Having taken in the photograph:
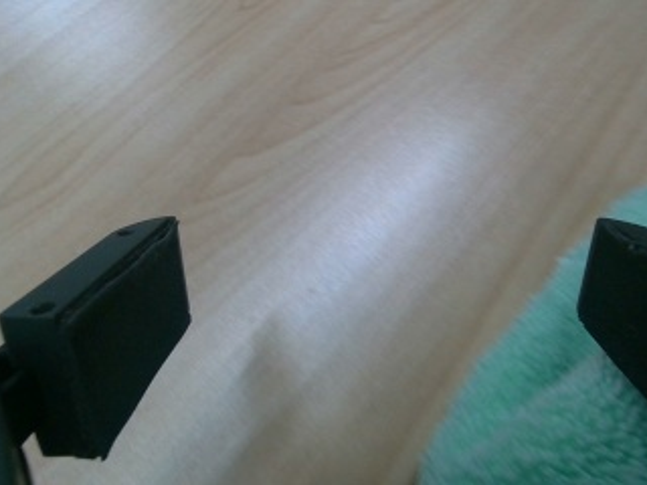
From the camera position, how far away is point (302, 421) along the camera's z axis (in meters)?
0.131

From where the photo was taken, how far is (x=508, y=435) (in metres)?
0.093

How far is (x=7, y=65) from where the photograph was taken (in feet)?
0.616

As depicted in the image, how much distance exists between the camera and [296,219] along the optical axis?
15.4 centimetres

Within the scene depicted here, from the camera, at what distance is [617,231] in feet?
0.263

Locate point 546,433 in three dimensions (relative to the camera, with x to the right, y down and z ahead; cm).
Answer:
(4.6, 3.9, 8.6)

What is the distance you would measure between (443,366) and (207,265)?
3.30 inches

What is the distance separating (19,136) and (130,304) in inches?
5.38

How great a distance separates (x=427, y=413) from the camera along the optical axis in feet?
0.423

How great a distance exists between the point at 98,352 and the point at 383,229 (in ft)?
0.328

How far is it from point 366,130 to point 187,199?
70mm

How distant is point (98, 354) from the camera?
70mm

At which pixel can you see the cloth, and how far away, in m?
[573, 403], 0.086 m

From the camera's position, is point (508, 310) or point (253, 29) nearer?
point (508, 310)

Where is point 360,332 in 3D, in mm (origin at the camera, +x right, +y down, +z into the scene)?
(12, 29, 139)

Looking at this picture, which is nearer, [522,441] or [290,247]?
[522,441]

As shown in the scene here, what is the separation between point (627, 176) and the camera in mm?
152
